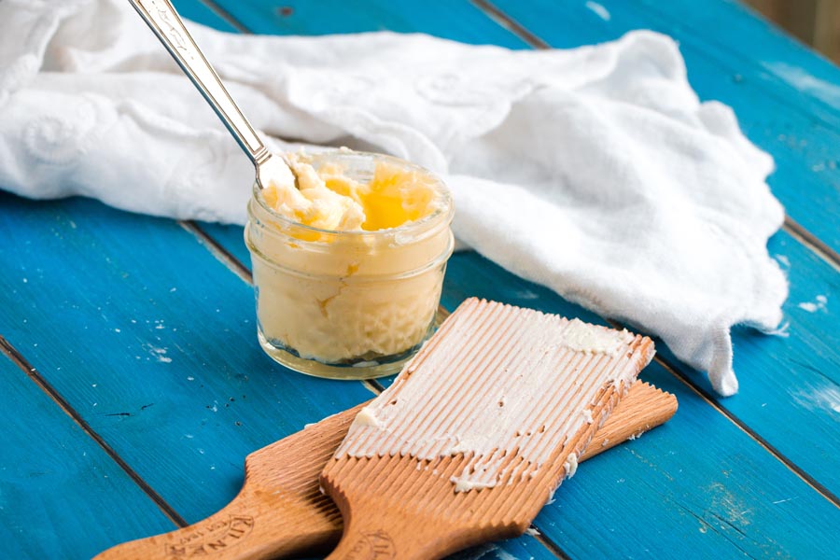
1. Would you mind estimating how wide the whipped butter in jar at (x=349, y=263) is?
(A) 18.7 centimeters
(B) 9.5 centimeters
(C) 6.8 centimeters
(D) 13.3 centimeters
C
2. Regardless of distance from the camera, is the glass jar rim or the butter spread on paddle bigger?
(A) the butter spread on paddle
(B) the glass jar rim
A
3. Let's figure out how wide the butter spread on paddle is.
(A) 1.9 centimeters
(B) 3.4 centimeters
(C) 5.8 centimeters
C
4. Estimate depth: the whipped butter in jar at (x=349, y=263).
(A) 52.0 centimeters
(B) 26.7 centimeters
A
